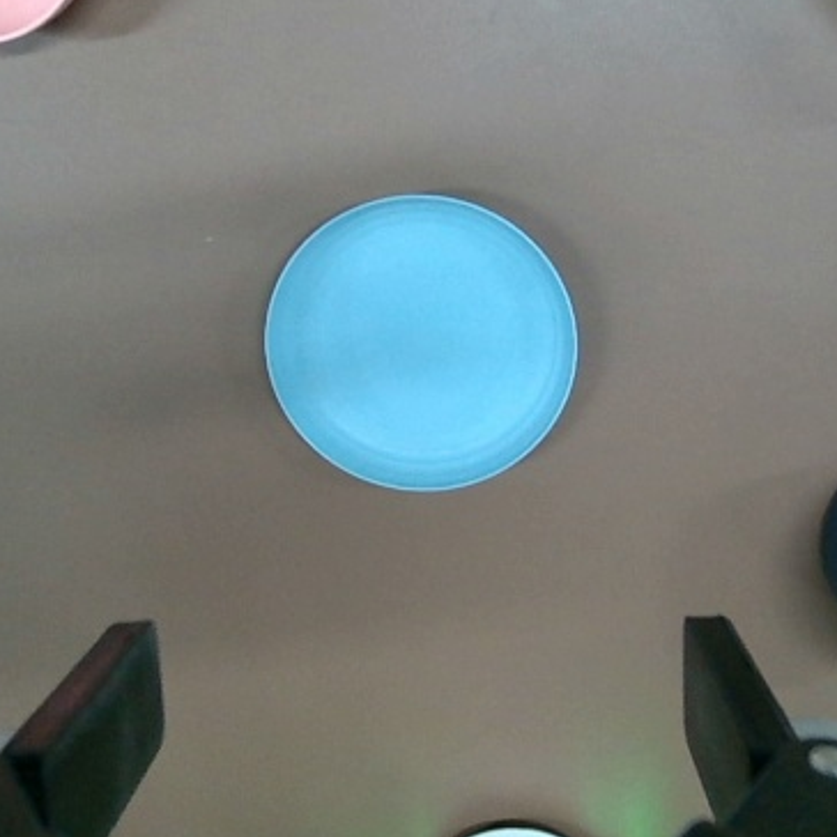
* **jaw tip to the light blue plate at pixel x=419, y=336 distance (inches):** 16.9
